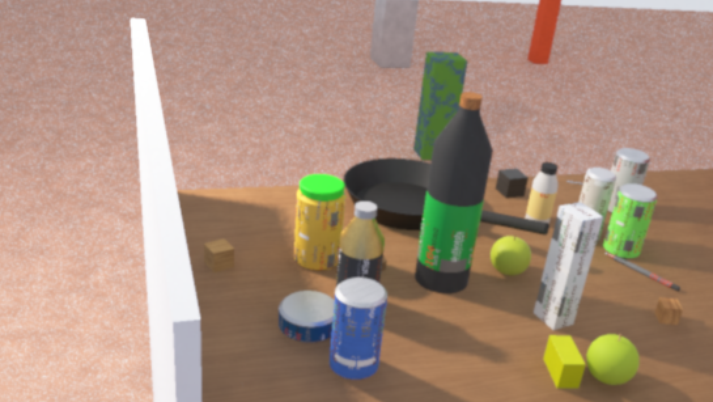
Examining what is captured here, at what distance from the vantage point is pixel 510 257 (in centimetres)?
122.5

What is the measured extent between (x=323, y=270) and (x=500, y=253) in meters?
0.288

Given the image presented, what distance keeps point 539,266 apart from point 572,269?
0.699 feet

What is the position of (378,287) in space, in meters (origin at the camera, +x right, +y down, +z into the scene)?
(0.029, 0.110, 0.973)

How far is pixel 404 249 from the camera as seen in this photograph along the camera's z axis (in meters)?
1.308

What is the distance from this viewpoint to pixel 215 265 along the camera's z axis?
118.9cm

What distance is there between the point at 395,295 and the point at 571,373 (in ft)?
0.990

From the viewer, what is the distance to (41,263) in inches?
88.85

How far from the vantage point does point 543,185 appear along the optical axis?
4.567 ft

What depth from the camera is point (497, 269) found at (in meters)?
1.247

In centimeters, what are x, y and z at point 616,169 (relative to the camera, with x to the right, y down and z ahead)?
(50.9, -6.2, 147.2)

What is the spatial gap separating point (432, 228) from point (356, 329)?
0.867ft

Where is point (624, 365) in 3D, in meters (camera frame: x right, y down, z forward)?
(0.357, 0.219, 0.989)

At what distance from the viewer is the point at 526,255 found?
1.231m

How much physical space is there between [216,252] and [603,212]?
682 mm

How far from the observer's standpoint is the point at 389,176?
1.533 meters

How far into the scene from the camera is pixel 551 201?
1.406 metres
